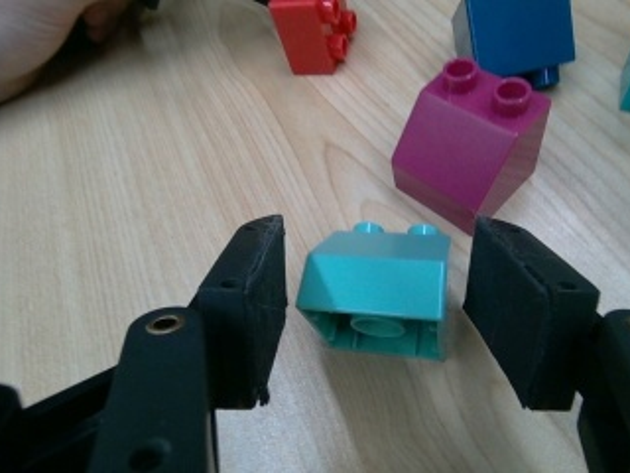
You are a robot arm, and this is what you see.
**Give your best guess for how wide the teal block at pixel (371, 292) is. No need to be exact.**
around 31 millimetres

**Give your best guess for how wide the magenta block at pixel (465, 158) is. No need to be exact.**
around 39 millimetres

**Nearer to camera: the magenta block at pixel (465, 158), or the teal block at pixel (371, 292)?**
the teal block

